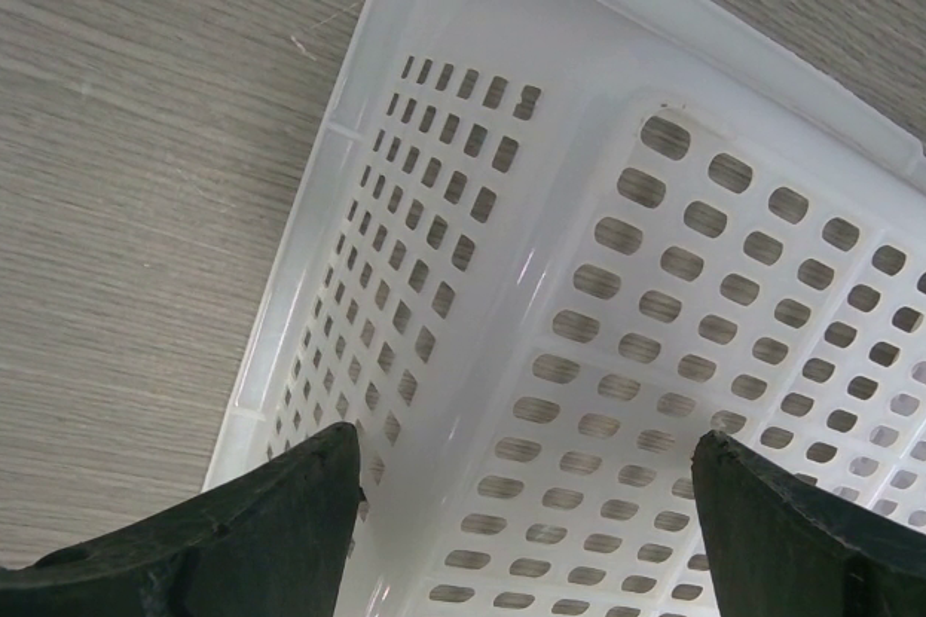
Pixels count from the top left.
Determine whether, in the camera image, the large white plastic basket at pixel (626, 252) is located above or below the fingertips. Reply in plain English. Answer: The large white plastic basket at pixel (626, 252) appears above the fingertips in the camera image.
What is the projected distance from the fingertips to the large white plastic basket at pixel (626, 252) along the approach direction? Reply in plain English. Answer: Approximately 7 millimeters.
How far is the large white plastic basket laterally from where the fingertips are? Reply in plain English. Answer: Just about 19 millimeters right.
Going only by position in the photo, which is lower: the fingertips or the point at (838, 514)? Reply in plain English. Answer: The point at (838, 514) is lower in the photo.
